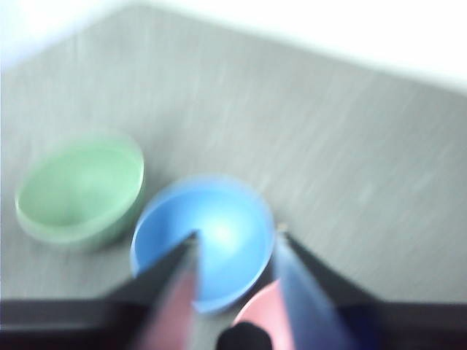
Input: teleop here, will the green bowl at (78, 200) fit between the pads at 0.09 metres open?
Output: no
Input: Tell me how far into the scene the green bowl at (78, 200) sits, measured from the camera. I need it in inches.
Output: The camera is 18 inches from the green bowl at (78, 200).
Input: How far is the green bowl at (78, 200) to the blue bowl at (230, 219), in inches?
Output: It's about 9 inches.
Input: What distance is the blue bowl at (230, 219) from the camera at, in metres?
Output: Looks like 0.41 metres.
